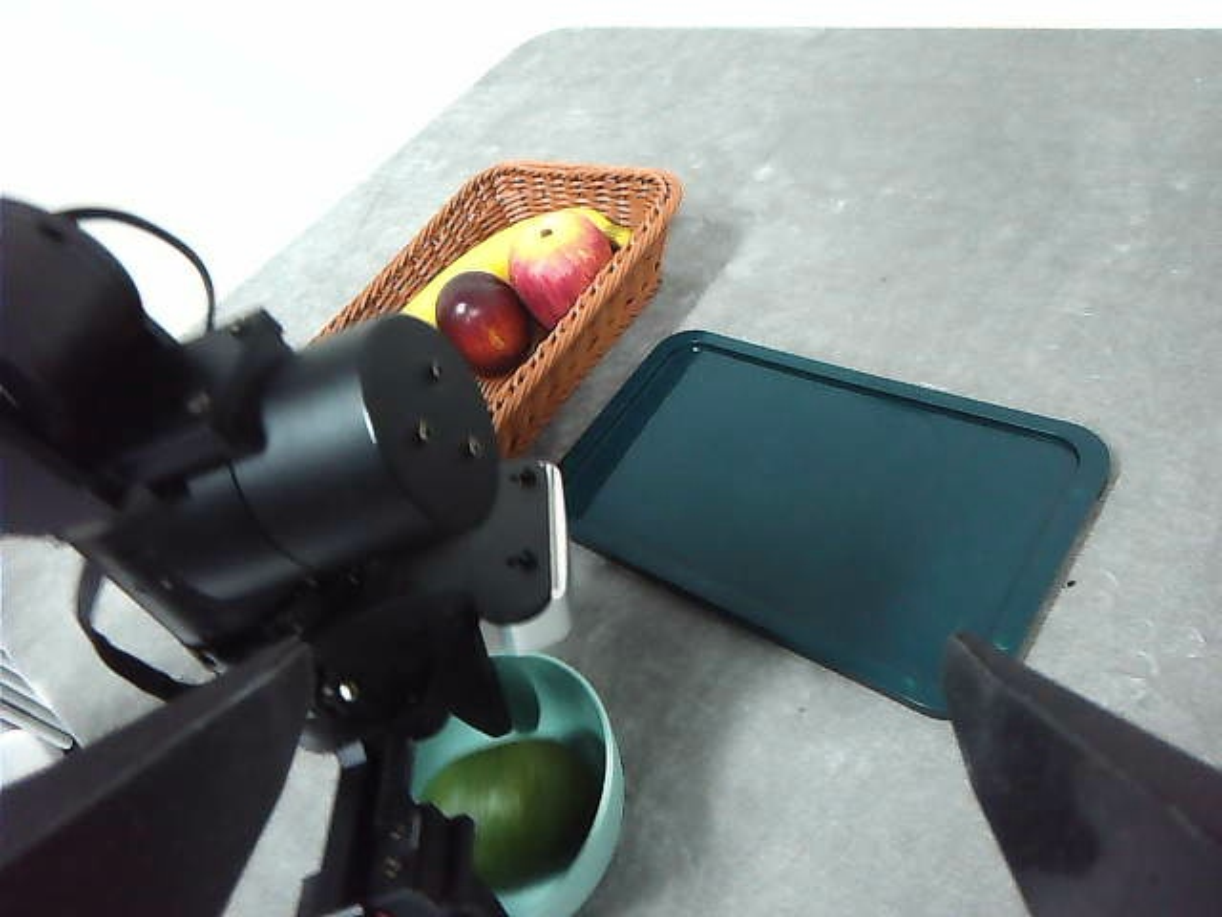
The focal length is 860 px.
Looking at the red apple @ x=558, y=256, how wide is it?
65 millimeters.
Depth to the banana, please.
595 millimeters.
